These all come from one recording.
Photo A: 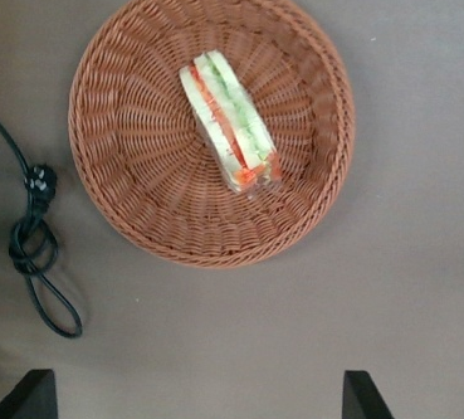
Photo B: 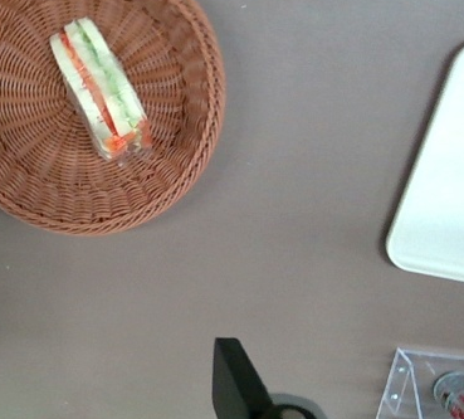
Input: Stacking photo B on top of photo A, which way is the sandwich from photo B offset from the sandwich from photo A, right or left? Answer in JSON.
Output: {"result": "left"}
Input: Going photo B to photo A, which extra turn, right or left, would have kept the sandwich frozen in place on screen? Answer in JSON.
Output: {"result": "right"}
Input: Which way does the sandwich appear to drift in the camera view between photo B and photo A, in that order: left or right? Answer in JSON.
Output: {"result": "right"}
